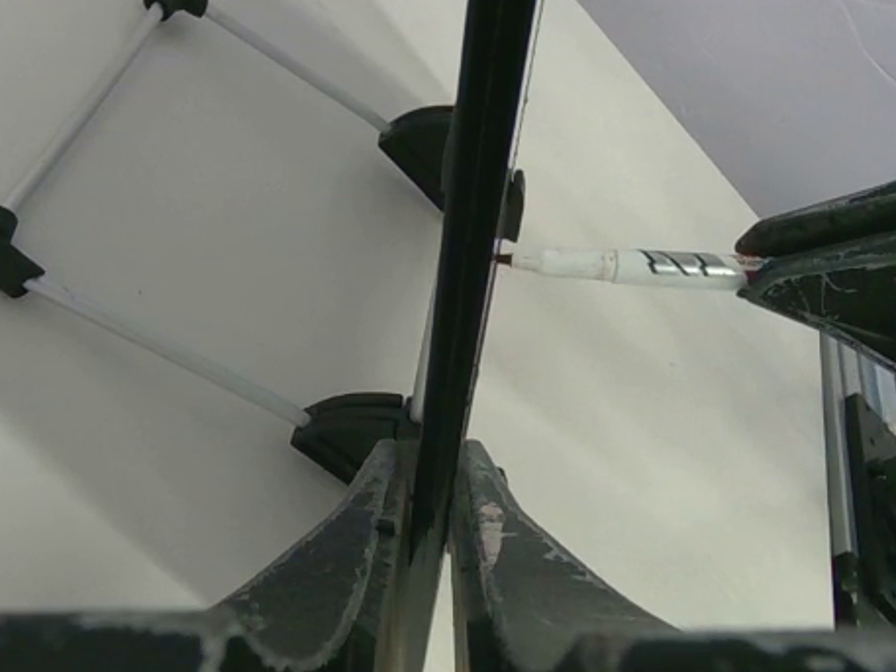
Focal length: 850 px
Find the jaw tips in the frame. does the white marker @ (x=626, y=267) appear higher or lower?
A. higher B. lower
A
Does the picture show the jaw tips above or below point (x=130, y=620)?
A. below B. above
B
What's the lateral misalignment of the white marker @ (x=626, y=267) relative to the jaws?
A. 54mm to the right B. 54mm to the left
A
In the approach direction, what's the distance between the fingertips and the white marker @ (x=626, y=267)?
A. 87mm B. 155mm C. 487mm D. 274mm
A
